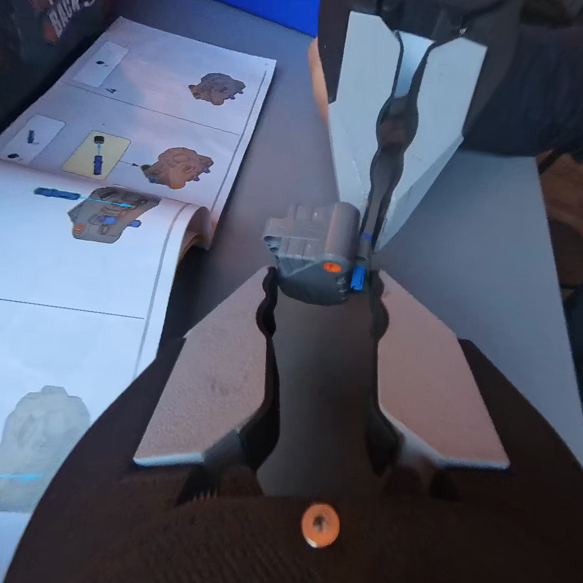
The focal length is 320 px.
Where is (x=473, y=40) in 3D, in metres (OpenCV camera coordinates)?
(0.082, -0.112, 0.140)

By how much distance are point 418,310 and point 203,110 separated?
22.4 cm

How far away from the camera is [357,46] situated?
14.3 cm

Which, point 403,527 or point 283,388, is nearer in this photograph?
point 403,527

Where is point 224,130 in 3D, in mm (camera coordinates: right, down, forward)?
(-46, -114, 238)

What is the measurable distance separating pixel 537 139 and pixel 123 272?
1.171 feet

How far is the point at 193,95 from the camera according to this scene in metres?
0.251

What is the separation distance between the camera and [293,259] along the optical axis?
0.115 m

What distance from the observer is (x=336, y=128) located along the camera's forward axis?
0.475 feet

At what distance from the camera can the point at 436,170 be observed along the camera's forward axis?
0.142 metres

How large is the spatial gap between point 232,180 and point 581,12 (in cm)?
121.7

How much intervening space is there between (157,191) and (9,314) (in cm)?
10.4

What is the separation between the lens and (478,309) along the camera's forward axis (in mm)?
203

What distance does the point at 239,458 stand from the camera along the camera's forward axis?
6.9 cm

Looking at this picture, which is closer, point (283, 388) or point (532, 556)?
point (532, 556)

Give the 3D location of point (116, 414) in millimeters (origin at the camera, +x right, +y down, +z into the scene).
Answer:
(-38, 27, 74)

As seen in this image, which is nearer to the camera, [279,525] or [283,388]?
[279,525]

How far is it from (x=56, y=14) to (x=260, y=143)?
0.139 metres

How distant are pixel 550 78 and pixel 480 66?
0.623 feet

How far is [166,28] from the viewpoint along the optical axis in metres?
0.287

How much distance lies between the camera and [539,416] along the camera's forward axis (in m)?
0.065
